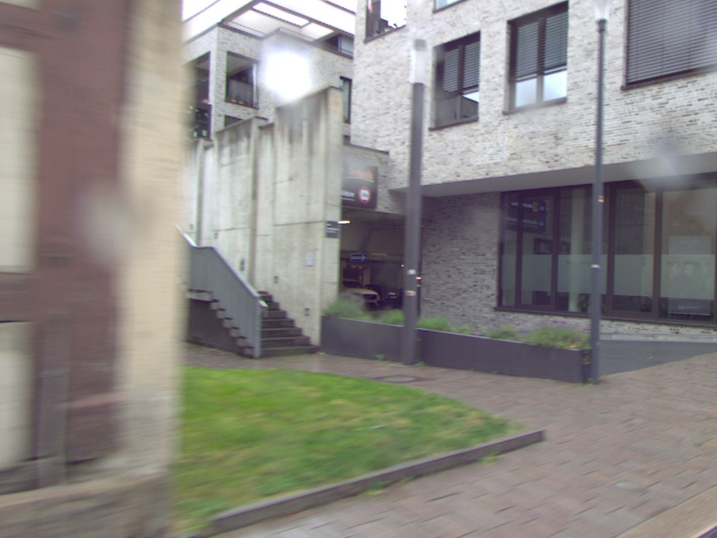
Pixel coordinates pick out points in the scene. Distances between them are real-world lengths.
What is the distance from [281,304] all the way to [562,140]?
24.4ft

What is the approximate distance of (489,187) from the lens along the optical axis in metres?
17.8

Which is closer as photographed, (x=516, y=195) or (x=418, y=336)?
(x=418, y=336)

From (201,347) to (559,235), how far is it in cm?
1236

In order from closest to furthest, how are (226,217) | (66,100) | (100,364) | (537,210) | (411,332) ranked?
(66,100), (100,364), (411,332), (226,217), (537,210)

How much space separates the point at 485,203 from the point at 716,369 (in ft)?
34.7

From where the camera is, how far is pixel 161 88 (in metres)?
3.23

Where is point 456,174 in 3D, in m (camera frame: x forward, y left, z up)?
(16.37, -2.73, 2.52)

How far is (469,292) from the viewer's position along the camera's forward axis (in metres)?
18.6

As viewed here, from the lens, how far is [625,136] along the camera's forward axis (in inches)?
491

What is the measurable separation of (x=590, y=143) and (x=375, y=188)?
6845mm

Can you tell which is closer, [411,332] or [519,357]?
[519,357]

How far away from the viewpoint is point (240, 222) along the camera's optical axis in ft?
51.0

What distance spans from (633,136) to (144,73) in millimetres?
11622

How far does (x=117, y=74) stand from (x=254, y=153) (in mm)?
12227

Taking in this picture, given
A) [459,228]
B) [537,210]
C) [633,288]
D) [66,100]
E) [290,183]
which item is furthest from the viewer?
[537,210]

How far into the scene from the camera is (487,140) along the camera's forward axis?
1551 centimetres

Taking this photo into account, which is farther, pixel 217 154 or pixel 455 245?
pixel 455 245

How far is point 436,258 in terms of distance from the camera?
19.8 m

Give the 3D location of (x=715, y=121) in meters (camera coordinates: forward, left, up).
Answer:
(10.93, -6.89, 2.74)

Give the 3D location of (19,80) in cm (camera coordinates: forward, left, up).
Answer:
(287, 150, 81)

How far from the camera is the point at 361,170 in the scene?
1783cm

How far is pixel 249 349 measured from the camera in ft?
38.1
